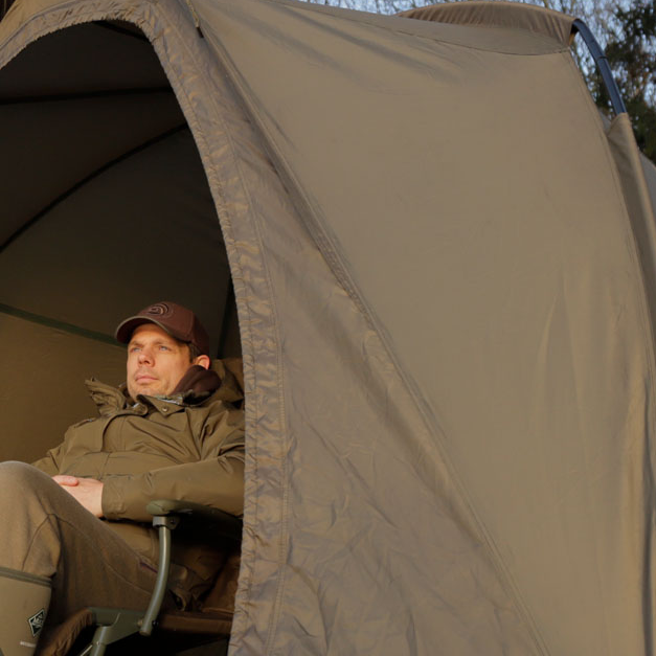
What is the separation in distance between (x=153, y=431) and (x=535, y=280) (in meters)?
1.32

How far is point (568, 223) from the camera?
2.58 metres

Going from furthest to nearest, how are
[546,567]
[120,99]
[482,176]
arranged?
1. [120,99]
2. [482,176]
3. [546,567]

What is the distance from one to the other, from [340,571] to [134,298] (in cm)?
242

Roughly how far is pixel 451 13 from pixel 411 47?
829 mm

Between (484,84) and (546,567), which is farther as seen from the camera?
(484,84)

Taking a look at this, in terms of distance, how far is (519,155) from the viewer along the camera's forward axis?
8.70ft

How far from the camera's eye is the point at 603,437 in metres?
2.32

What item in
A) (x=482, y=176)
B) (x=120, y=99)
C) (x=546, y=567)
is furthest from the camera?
(x=120, y=99)

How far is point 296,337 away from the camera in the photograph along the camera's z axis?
2290mm

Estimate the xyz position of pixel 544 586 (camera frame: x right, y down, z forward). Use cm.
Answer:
(41, 49, 215)

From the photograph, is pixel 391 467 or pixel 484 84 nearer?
pixel 391 467

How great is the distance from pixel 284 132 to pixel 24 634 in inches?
47.1

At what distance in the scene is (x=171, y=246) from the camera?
439 centimetres

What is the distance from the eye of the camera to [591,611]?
7.06 feet

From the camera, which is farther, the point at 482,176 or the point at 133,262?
the point at 133,262

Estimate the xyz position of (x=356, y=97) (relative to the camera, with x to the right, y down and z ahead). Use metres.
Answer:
(0.06, -0.50, 2.56)

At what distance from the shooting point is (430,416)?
2246 millimetres

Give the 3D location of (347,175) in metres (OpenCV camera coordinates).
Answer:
(0.04, -0.32, 2.46)

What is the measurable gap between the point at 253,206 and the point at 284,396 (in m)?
0.42

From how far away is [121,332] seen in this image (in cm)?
348

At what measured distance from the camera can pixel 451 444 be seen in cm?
223

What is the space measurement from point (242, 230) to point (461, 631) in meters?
0.91
